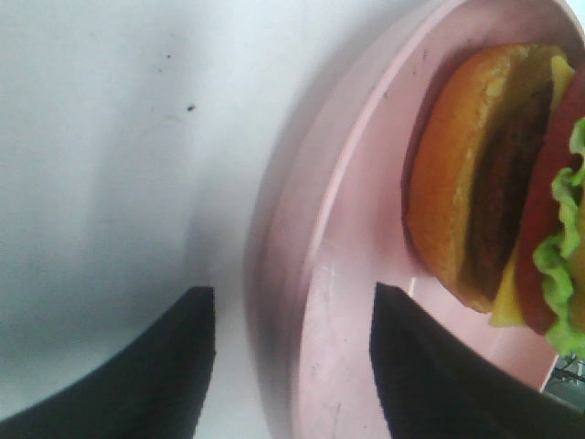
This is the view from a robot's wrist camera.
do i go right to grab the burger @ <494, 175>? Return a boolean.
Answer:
True
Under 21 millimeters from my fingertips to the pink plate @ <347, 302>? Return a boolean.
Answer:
False
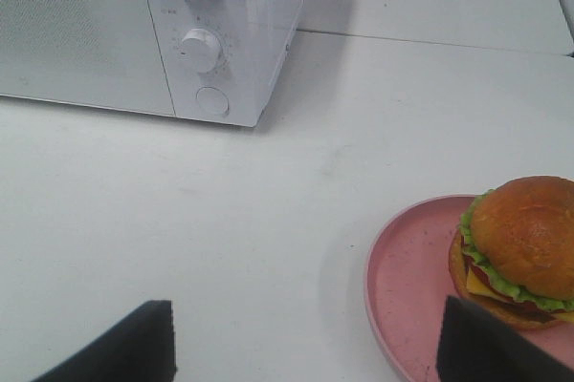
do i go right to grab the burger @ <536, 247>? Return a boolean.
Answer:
True
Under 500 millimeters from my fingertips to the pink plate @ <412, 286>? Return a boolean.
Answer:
True
